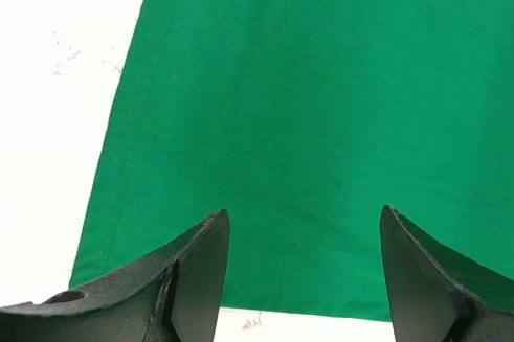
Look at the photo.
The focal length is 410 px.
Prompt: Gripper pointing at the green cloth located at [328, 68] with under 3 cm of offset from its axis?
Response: No

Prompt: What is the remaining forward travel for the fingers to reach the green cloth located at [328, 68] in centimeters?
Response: Approx. 17.7 cm

